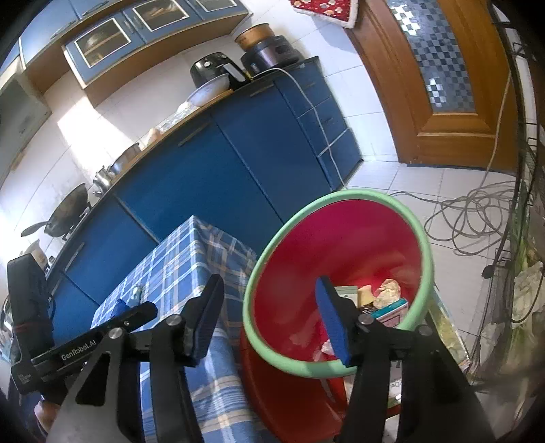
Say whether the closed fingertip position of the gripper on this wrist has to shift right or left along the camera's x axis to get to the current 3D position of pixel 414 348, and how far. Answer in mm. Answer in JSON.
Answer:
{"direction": "right", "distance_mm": 56}

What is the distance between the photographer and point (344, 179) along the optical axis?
1.238 m

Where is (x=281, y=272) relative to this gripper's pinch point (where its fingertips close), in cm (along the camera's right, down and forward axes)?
(1.7, 4.1, 21.1)

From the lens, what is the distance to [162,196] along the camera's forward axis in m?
0.684

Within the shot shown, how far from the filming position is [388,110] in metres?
0.857

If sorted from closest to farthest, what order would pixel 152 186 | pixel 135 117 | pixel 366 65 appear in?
1. pixel 152 186
2. pixel 366 65
3. pixel 135 117

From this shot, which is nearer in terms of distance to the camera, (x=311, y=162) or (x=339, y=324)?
(x=339, y=324)

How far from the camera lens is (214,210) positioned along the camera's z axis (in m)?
0.812

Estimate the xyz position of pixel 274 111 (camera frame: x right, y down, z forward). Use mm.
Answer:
(18, -528, 873)

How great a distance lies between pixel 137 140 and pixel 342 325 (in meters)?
1.313

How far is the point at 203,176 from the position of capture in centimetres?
75.9

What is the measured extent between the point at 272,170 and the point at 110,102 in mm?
1071

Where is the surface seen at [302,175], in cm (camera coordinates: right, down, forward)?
(16.8, -25.7, 104.4)

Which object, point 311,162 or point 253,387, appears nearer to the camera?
point 253,387

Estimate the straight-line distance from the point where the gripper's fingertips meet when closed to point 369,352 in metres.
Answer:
0.080

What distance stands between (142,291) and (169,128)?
613 mm

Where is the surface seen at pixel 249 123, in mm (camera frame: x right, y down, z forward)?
(-89, -436, 821)

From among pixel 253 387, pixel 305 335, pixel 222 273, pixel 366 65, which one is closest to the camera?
pixel 253 387

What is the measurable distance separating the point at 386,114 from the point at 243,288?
1095 mm

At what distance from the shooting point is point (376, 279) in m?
0.391

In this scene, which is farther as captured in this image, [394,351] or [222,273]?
[222,273]

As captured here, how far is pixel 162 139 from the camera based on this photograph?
24.68 inches

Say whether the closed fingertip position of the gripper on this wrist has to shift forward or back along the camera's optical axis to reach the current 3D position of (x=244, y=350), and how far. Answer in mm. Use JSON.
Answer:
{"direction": "forward", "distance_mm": 118}

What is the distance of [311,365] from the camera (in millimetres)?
154

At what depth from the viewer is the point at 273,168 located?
3.073 ft

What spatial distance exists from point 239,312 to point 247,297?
0.094m

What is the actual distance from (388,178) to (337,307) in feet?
4.016
